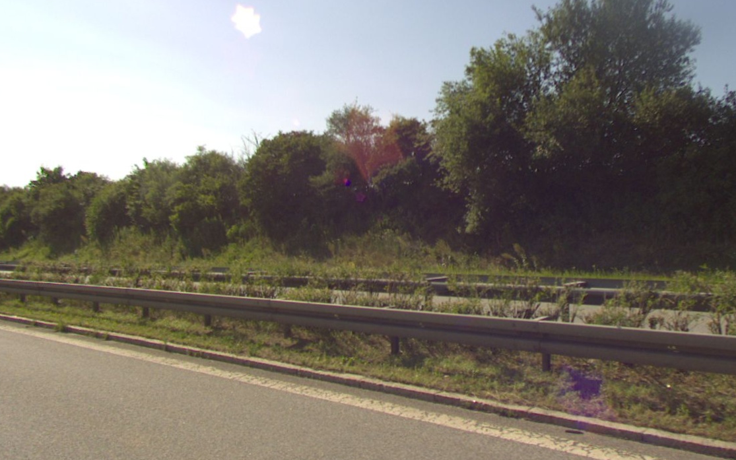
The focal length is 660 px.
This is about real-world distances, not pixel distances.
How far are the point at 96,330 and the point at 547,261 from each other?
17621mm

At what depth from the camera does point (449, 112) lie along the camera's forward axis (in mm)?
27513

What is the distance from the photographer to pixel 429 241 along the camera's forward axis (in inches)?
1174

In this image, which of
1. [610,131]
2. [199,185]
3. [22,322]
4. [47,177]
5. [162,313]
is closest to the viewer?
[162,313]

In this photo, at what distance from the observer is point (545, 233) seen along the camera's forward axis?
26.3 m

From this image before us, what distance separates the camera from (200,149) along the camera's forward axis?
4844cm

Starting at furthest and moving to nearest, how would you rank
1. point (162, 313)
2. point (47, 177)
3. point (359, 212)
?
point (47, 177), point (359, 212), point (162, 313)

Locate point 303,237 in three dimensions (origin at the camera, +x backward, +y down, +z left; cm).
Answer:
(-3666, 38, 355)

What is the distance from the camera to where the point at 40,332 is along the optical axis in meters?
12.4

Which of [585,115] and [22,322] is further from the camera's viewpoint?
[585,115]

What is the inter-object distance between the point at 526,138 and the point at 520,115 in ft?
11.2

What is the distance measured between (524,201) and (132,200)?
3543 cm

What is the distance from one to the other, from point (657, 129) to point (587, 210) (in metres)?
4.16

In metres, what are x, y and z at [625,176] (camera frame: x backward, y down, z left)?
(-25.13, -2.02, -9.99)

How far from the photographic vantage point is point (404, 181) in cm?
3103

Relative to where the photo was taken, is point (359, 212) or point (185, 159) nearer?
point (359, 212)

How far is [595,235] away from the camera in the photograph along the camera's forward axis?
24478mm

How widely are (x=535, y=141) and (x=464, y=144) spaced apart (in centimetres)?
263

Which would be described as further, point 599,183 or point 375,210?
point 375,210

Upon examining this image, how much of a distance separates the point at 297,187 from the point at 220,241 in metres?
7.21

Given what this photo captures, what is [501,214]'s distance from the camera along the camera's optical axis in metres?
28.7

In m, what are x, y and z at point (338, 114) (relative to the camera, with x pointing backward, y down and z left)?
(-34.84, -5.92, 1.53)

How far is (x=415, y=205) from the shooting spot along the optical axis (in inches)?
1291
